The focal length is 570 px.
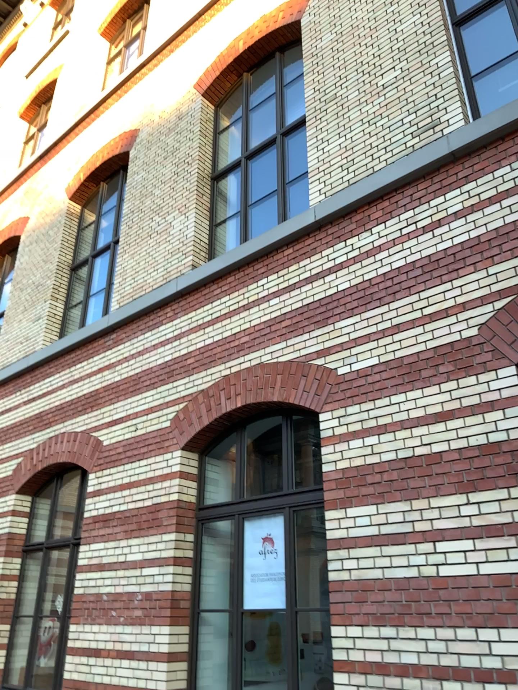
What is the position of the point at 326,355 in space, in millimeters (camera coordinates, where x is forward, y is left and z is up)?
(4789, -573, -150)

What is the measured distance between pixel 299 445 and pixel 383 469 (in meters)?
1.01

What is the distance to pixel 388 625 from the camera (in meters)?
3.72

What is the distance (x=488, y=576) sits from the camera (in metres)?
3.41

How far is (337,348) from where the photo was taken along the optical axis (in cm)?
475

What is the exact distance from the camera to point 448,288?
4.25 meters

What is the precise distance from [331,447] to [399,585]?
1114mm

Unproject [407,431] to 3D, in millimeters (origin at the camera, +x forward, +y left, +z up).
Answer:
(4086, -1066, -667)

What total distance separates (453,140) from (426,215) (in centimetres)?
65

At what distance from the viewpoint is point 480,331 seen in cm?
396

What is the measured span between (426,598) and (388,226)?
285 centimetres

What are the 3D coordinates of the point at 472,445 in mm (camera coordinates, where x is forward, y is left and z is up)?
(3740, -1398, -698)

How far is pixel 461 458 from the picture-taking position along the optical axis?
375cm

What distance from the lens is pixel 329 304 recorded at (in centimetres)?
494

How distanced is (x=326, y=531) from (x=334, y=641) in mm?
731

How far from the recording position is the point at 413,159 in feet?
15.8

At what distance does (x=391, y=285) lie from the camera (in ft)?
15.2
